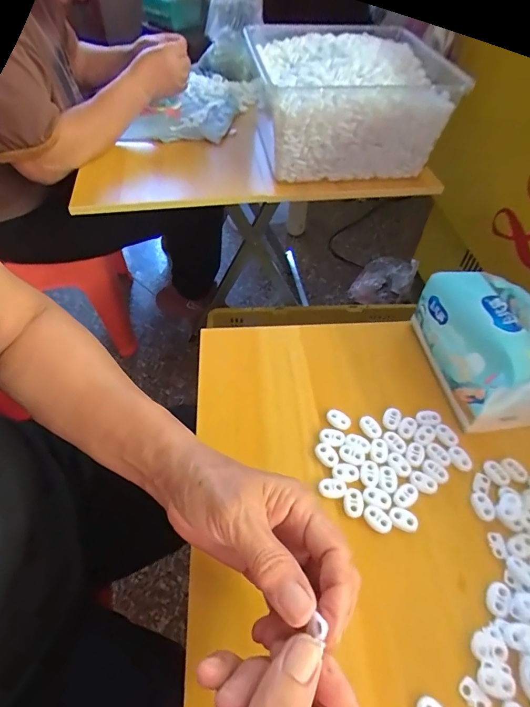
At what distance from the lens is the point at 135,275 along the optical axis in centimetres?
131.8

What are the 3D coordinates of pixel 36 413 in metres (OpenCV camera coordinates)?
(-0.189, 0.050, 0.328)

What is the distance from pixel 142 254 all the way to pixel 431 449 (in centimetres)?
118.6

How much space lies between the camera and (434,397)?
1.265 ft

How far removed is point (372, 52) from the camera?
0.648 m

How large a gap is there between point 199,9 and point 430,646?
203.8 centimetres

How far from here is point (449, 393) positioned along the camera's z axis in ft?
1.229

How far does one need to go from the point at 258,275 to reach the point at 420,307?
0.765 metres

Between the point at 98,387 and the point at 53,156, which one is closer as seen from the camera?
the point at 98,387

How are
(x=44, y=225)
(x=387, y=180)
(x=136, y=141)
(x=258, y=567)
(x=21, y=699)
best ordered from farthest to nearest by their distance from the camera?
(x=44, y=225) → (x=136, y=141) → (x=387, y=180) → (x=21, y=699) → (x=258, y=567)

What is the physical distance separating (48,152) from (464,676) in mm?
789

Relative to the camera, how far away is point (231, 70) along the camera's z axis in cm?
91.1

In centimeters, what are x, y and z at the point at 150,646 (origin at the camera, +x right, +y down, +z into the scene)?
(-10.9, 27.9, 37.9)

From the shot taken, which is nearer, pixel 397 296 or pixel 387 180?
pixel 387 180

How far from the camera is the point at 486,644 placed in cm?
26.2

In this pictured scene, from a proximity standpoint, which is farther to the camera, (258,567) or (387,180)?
(387,180)

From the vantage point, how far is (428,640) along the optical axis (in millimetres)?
266

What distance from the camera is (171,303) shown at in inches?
44.12

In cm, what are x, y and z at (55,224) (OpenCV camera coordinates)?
(-59.2, -36.3, 112.3)

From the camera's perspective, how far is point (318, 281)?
129.6 cm

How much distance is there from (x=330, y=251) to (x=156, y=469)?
1.219 meters

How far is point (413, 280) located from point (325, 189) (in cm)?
72.7

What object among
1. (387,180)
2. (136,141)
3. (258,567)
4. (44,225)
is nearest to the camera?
(258,567)
